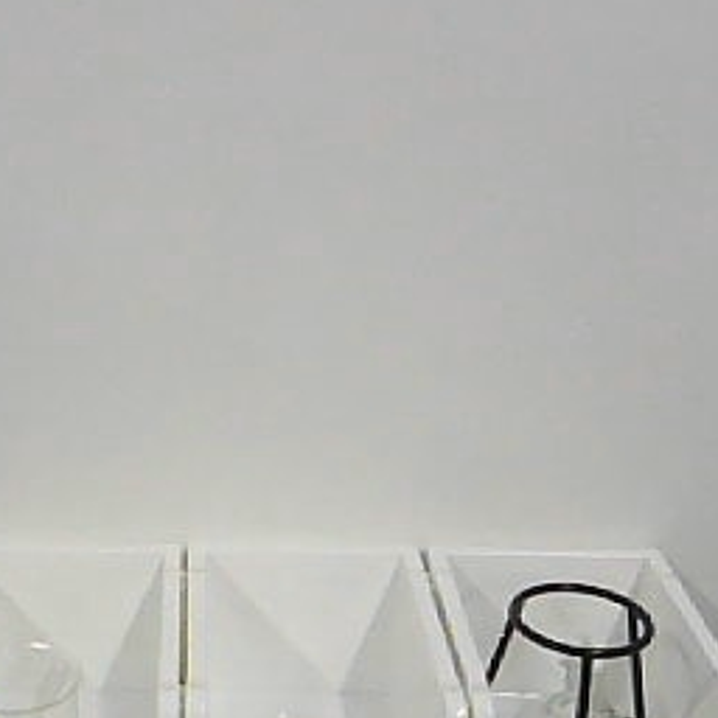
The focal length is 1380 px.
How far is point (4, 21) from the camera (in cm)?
78.8
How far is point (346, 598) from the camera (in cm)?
92.0
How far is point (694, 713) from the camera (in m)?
0.817
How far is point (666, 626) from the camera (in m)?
0.860
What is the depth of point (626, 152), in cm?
81.9
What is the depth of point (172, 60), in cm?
79.3
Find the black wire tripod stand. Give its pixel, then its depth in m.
(570, 584), 0.910 m
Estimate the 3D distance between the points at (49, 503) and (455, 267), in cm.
30.0
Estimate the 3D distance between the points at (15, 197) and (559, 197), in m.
0.326
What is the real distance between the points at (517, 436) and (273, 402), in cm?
15.8
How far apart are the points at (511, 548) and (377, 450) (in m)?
0.114
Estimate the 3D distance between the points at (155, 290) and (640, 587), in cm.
37.2
